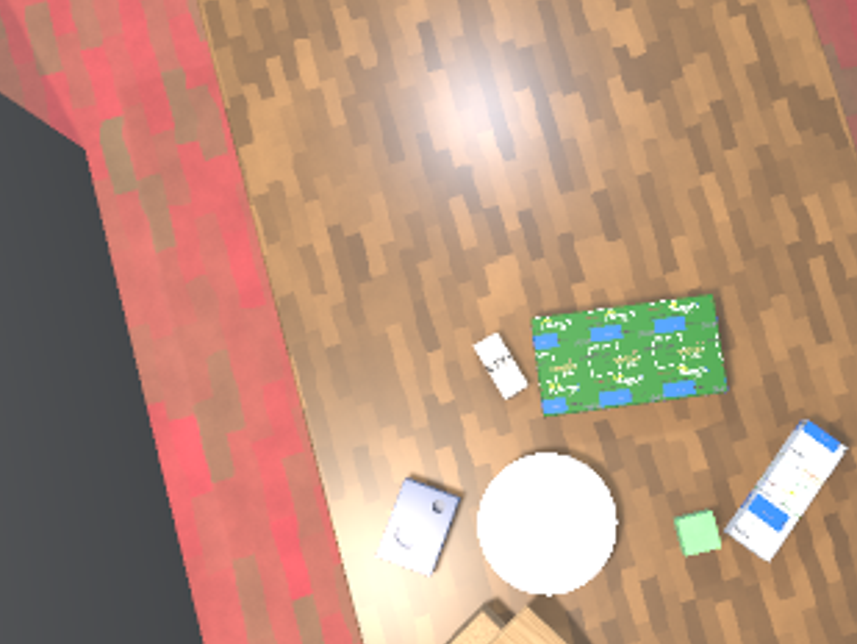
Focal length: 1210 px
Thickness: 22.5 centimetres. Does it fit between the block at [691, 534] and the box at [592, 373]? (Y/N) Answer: N
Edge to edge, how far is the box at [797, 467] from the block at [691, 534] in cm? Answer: about 1.0 centimetres
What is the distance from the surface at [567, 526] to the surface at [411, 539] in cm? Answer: about 14.3 centimetres
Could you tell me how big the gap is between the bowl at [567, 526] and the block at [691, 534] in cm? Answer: about 5.5 centimetres
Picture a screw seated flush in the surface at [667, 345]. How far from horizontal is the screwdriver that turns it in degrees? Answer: about 90 deg
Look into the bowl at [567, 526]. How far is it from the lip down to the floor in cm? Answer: about 3.0 centimetres
